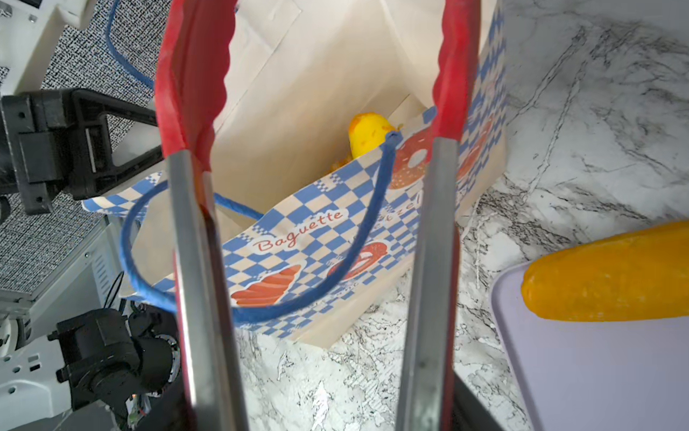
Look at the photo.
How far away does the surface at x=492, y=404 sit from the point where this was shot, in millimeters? The depth is 363 mm.
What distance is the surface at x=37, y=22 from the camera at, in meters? Depth: 0.194 m.
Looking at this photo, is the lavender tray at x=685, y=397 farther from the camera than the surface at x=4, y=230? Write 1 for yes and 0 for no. 0
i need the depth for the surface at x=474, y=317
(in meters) About 0.388 m from the camera.
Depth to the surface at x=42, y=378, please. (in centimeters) Roughly 35.4 cm from the viewpoint.
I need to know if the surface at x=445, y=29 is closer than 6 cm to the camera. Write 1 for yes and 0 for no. 0
